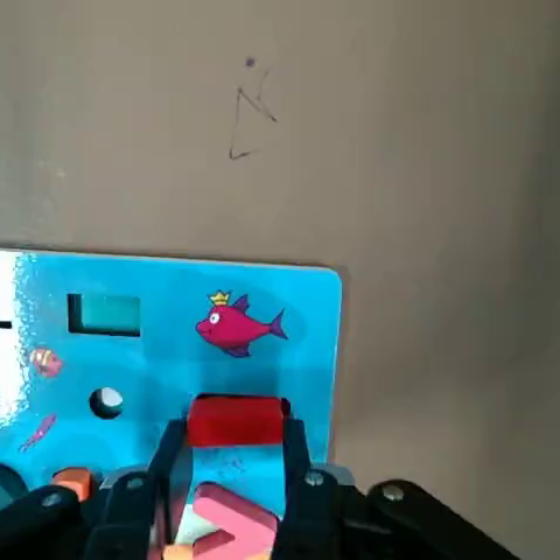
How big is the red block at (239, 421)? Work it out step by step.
Actual span ≈ 3.3 cm
Edge pixels: (187, 421), (286, 421)
Span in pixels = 286 - 187 = 99 px
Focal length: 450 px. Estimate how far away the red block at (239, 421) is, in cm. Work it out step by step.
Distance = focal length · actual span / span in pixels = 450 · 3.3 / 99 = 15.0 cm
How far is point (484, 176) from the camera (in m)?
0.149
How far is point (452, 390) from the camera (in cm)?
16.4
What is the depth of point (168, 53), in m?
0.142
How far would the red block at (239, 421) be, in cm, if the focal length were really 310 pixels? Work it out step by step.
Distance = focal length · actual span / span in pixels = 310 · 3.3 / 99 = 10.3 cm
